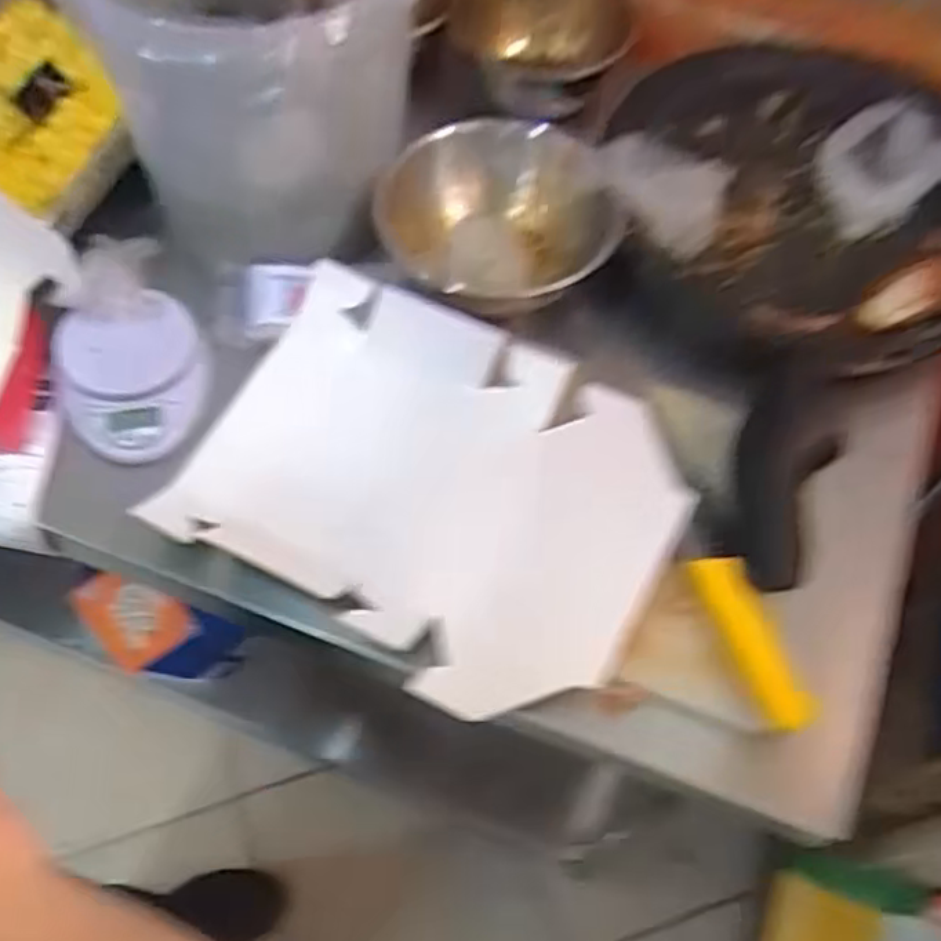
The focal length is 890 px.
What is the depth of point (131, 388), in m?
0.677
